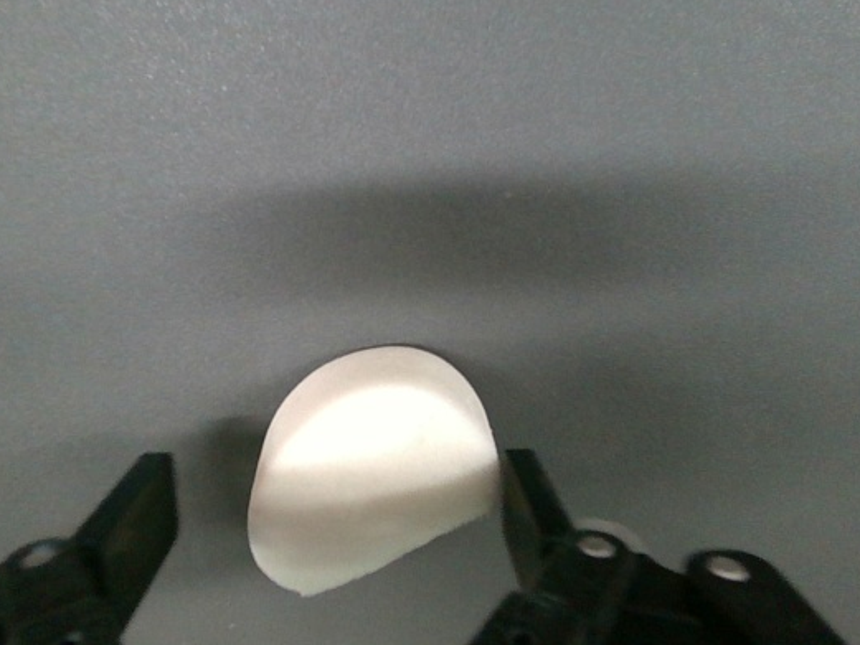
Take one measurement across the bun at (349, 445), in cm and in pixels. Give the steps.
Physical size ~ 4.6 cm
Opposite edges: (313, 374), (405, 553)
Size in pixels = sqrt((405 - 313)**2 + (553 - 374)**2) = 201 px
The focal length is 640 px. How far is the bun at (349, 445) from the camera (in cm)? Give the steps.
Distance = focal length * physical size / size in pixels = 640 * 4.6 / 201 = 14.6 cm
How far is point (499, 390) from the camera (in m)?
0.17
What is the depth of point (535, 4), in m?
0.15
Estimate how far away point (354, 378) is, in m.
0.15
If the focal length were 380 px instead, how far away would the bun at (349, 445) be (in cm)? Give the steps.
Distance = focal length * physical size / size in pixels = 380 * 4.6 / 201 = 8.7 cm
